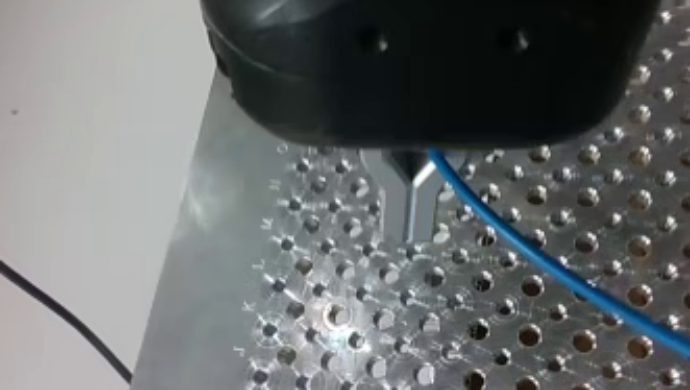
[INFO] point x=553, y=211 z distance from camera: 0.269 meters
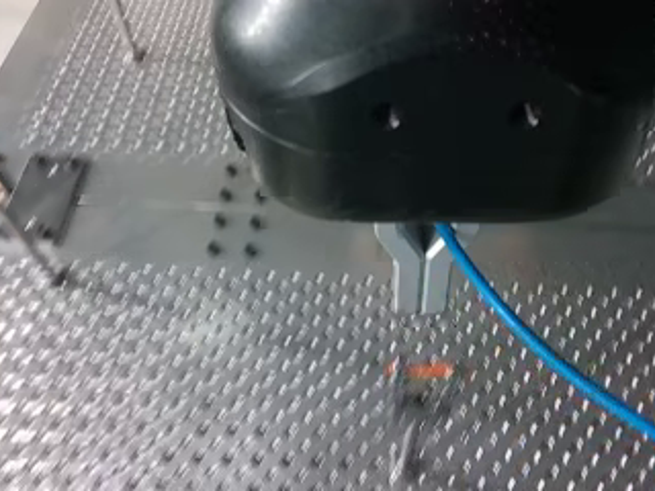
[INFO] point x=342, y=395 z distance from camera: 0.450 meters
